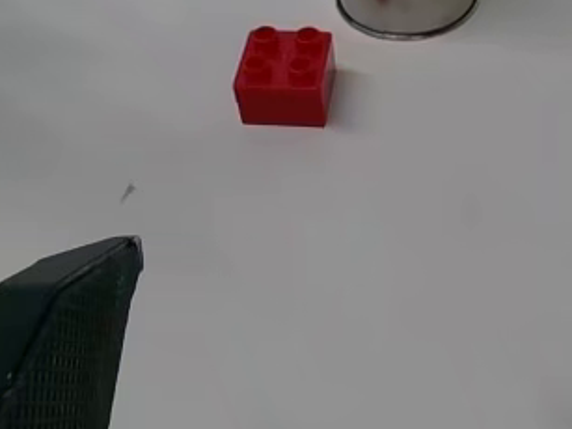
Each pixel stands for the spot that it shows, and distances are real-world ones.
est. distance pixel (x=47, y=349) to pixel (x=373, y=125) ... 0.205 m.
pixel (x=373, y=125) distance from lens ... 0.264 m.
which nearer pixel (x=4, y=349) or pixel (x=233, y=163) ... Pixel (x=4, y=349).
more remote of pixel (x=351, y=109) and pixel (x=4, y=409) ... Pixel (x=351, y=109).
